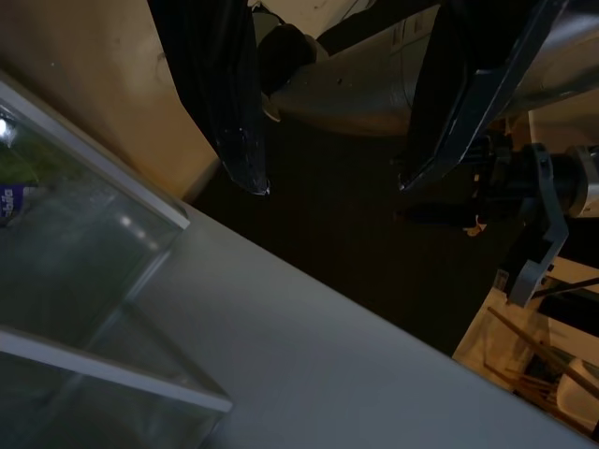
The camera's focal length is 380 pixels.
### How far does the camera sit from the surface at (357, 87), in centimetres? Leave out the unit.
32.6

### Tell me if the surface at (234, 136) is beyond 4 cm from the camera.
yes

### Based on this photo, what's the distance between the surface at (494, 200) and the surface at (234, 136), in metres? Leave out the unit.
0.290

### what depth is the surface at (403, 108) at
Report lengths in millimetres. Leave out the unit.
302

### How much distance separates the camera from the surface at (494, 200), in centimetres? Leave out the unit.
31.2

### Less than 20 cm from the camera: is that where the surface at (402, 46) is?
no

